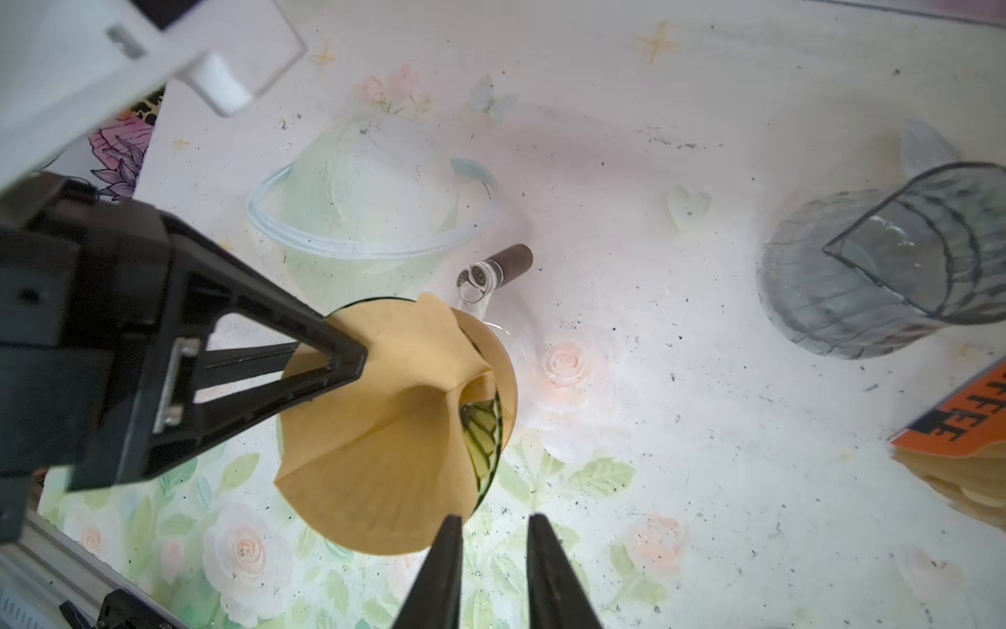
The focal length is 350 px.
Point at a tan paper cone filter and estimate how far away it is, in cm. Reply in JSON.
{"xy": [340, 468], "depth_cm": 15.3}
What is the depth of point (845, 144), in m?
0.27
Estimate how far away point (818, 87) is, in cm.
27.4
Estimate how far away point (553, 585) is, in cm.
6.8
